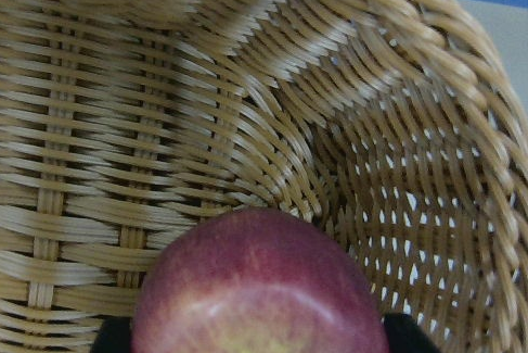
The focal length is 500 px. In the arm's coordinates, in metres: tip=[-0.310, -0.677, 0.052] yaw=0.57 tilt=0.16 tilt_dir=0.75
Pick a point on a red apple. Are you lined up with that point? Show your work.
Red apple: pixel (258, 305)
Spot straight below the gripper: (255, 334)
Gap right in the picture ≈ -0.006 m
Gap up in the picture ≈ 0.023 m
Picture right, in the arm's axes = (cos(yaw), sin(yaw)) = (cos(0.57), sin(0.57)) = (0.842, 0.540)
Picture up, in the arm's axes = (-sin(yaw), cos(yaw)) = (-0.540, 0.842)
Move = gap right × picture right + gap up × picture up = -0.006 × (0.842, 0.540) + 0.023 × (-0.540, 0.842) = (-0.017, 0.016) m
Goal = tip + move = (-0.310, -0.677) + (-0.017, 0.016) = (-0.327, -0.661) m
Length of the move = √((-0.017)² + 0.016²) = 0.023 m
Lined up (within 0.02 m)? 0.023 ≥ 0.02, so no
